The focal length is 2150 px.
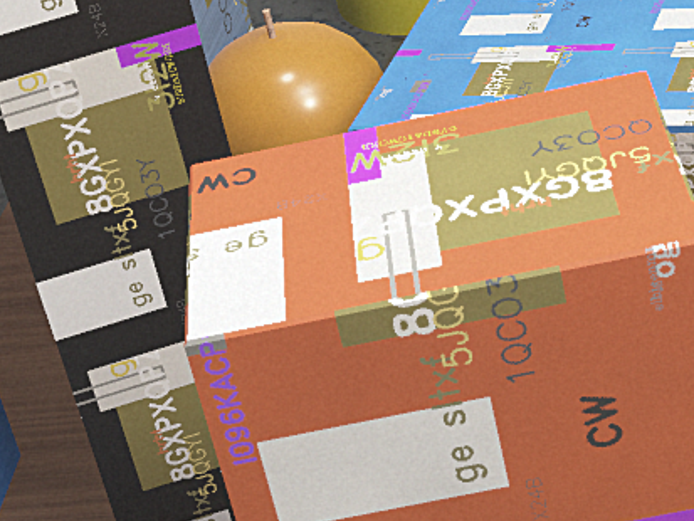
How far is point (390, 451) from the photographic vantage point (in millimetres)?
397

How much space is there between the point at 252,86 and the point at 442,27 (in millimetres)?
67

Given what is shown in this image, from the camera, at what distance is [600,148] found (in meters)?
0.41

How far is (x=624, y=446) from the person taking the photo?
1.309ft

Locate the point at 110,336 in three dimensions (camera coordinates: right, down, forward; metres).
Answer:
(-0.063, 0.020, 0.569)

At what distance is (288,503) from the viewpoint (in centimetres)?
40.2

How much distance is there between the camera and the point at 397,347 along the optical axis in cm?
38.5

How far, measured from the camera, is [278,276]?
39.5 cm

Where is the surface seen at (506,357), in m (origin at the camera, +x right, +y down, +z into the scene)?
(0.029, 0.017, 0.387)

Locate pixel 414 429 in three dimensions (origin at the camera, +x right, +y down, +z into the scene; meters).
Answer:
(0.012, 0.031, 0.395)

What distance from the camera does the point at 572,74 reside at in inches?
26.17

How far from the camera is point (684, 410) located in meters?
0.40

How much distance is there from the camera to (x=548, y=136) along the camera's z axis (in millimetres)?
418
